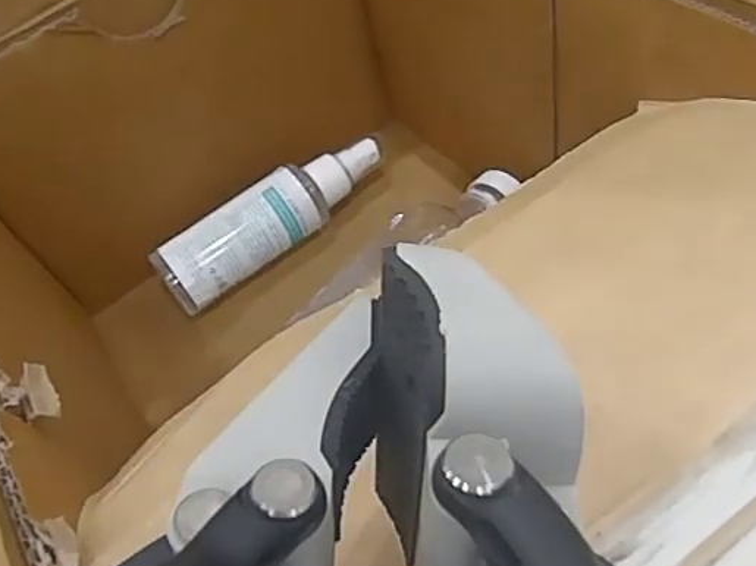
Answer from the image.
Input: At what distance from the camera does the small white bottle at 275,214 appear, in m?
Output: ~0.374 meters
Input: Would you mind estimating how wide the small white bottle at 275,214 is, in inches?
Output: ~1.5 inches
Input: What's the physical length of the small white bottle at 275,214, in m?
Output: ~0.137 meters
